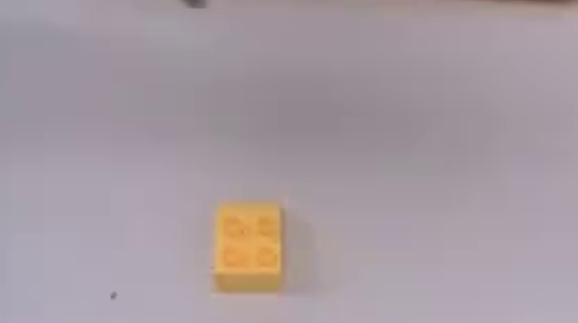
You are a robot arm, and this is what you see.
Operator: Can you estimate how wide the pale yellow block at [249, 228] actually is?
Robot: 1.3 in
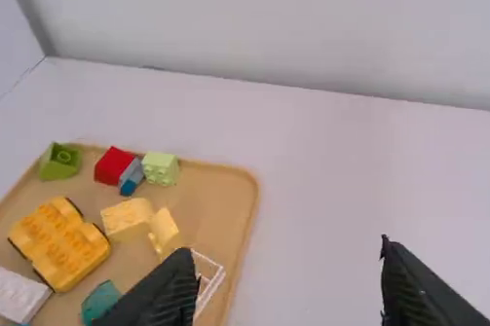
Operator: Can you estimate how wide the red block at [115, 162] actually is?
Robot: 1.1 in
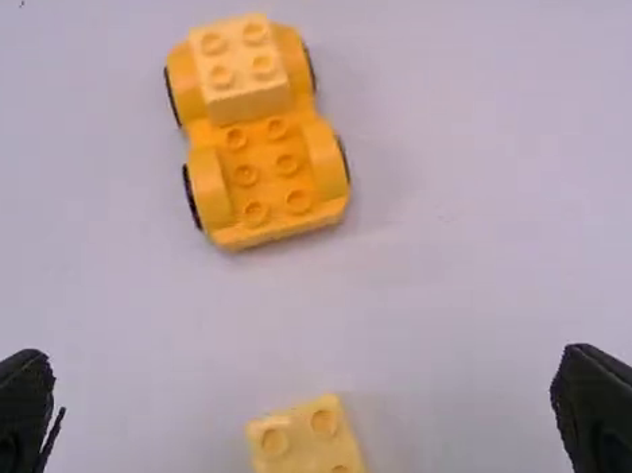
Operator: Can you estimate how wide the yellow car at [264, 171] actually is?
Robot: 2.0 in
